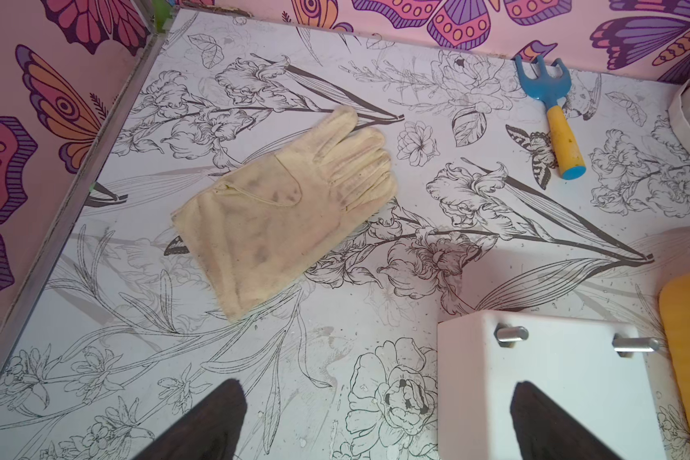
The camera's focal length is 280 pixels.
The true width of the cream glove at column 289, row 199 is 13.4 centimeters.
